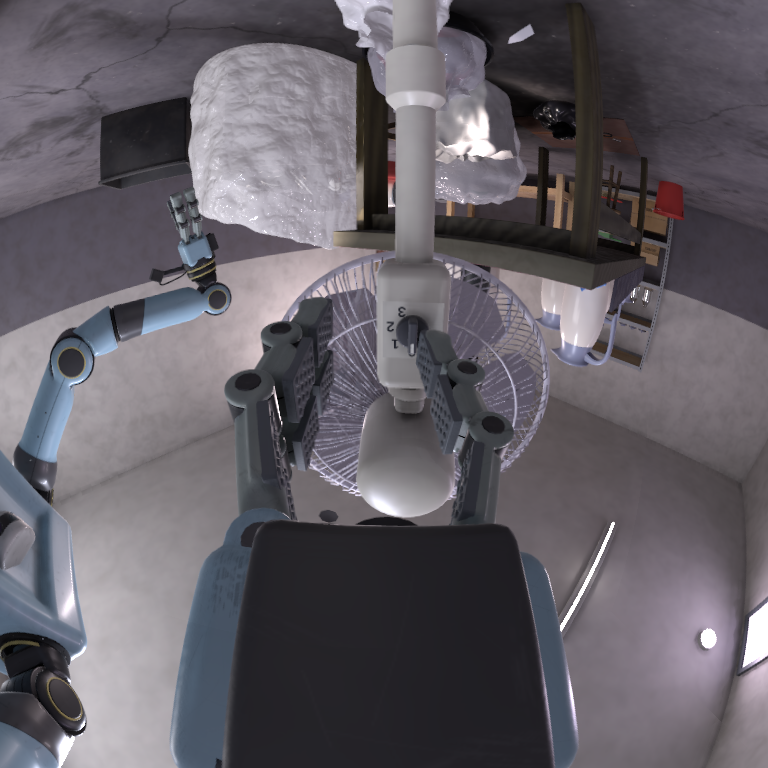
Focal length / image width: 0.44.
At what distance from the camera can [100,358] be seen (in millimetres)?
2258

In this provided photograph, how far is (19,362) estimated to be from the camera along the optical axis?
1.650 metres

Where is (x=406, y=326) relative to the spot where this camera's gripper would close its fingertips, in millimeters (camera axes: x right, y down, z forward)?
(22, -33, 122)

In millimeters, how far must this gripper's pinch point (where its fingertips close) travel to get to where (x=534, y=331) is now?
327

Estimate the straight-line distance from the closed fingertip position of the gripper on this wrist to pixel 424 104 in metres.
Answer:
0.215

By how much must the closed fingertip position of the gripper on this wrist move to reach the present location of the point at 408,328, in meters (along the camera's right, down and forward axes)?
(0.023, -0.030, 0.114)

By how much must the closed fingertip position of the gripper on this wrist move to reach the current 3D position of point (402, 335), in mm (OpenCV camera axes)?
(19, -27, 126)

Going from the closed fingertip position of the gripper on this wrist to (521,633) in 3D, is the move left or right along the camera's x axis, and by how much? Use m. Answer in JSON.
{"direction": "right", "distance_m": 0.018}

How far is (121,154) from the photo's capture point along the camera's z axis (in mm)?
802

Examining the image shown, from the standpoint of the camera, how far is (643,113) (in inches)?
28.97

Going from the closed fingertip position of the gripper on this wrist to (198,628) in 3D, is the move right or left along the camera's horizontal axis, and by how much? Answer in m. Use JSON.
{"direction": "left", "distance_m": 0.026}

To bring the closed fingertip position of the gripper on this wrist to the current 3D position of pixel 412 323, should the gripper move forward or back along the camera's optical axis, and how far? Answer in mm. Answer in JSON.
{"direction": "forward", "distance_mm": 110}

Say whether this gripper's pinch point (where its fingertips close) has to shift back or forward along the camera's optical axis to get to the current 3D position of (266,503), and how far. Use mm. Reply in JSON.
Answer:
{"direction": "back", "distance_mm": 78}

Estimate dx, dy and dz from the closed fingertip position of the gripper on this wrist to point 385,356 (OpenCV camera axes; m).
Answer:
(0.005, -0.011, 0.146)

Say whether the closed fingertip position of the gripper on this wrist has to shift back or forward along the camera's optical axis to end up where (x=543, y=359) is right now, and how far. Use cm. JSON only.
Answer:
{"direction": "forward", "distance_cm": 27.3}

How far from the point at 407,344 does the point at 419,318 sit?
0.024 metres

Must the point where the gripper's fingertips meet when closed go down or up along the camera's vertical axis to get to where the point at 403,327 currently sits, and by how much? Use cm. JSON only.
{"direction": "up", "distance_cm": 3.3}

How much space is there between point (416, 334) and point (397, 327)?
0.063 feet

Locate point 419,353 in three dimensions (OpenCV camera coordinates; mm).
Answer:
(16, -14, 151)

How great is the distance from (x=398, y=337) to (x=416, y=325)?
2.3cm
